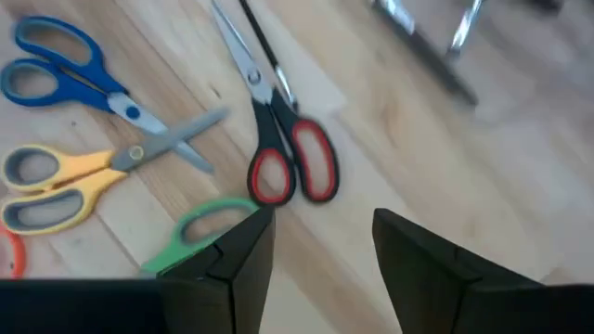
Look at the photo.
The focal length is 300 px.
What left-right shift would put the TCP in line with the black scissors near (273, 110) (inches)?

I'd say 1.2 inches to the left.

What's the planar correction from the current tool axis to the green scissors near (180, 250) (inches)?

Move 4.1 inches to the left and 3.6 inches down.

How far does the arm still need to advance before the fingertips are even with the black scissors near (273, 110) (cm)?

Approximately 15.6 centimeters.

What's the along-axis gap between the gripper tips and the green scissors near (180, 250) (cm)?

Close to 11.0 centimeters.

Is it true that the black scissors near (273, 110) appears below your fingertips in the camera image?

No.

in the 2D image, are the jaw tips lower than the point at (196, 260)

No.

